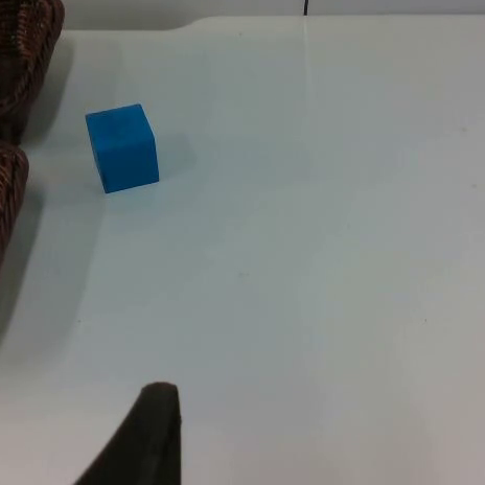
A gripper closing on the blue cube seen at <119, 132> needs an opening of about 1.9 in.
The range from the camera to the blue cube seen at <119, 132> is 20.6 in.
